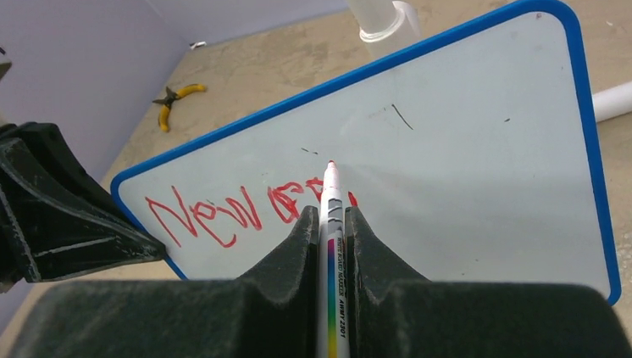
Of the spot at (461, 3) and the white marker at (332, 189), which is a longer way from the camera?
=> That would be the spot at (461, 3).
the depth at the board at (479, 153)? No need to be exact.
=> About 20 centimetres.
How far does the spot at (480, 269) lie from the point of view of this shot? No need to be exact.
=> I'd say 24 centimetres.
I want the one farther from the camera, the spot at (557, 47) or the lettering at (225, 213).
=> That would be the lettering at (225, 213).
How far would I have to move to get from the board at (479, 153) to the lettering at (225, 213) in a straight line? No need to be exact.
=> Approximately 17 centimetres.
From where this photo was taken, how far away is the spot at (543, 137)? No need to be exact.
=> 18 centimetres, roughly.
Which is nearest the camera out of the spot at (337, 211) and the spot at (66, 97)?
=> That would be the spot at (337, 211).
